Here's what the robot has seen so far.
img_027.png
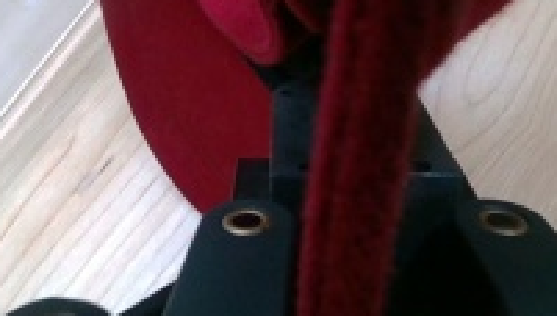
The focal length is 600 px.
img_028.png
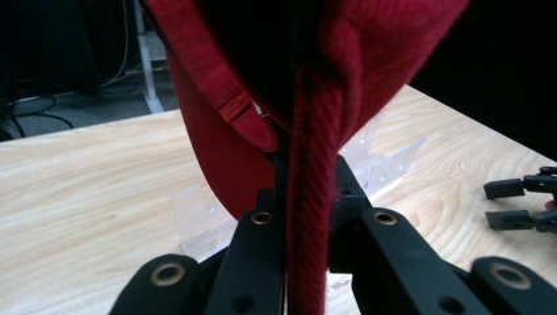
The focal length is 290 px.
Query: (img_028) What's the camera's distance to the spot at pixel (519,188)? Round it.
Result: Roughly 42 centimeters
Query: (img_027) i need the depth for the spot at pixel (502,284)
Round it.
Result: Roughly 6 centimeters
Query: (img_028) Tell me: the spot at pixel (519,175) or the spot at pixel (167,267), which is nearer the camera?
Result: The spot at pixel (167,267)
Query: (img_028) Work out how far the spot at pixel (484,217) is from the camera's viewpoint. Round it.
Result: Roughly 44 centimeters
